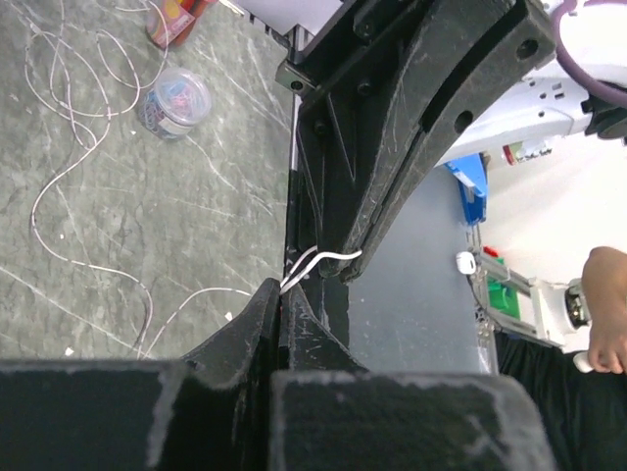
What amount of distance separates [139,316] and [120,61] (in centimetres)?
27.1

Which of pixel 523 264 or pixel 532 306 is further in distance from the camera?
pixel 523 264

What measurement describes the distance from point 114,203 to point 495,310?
0.802 m

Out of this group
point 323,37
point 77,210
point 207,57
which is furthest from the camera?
point 207,57

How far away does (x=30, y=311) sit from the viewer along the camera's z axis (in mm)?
328

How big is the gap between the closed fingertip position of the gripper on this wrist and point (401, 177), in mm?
64

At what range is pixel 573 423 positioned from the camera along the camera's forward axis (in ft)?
3.273

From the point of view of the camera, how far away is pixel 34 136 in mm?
365

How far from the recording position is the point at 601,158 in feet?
5.331

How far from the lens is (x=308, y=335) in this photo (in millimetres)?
93

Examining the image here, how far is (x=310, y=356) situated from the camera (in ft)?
0.268

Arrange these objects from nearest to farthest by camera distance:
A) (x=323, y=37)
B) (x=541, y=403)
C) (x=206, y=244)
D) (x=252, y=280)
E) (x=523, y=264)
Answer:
(x=323, y=37), (x=206, y=244), (x=252, y=280), (x=541, y=403), (x=523, y=264)

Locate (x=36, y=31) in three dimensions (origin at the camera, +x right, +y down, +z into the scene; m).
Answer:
(-0.262, -0.193, 0.390)

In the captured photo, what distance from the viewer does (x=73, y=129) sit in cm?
39.0

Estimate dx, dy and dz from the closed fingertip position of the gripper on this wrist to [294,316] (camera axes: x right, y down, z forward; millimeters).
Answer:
(6, 2, -42)

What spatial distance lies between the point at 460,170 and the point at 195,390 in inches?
34.11

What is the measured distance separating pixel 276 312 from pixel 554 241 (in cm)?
220.3

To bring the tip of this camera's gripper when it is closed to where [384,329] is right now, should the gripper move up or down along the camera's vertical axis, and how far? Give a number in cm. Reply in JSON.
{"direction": "down", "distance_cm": 12.2}

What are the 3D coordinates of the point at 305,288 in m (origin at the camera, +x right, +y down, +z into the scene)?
(-0.011, 0.068, 0.543)

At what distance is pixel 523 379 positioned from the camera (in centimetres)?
105.7

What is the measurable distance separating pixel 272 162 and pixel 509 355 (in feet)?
2.783

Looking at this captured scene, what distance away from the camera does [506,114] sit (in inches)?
17.03

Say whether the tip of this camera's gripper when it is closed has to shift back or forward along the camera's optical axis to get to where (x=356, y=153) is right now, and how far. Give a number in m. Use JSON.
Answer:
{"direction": "forward", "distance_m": 0.028}

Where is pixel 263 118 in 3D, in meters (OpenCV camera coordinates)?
(-0.069, -0.160, 0.577)

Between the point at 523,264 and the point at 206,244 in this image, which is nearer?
the point at 206,244

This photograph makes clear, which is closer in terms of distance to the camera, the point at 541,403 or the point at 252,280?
the point at 252,280

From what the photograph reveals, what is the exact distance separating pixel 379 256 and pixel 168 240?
0.356 m
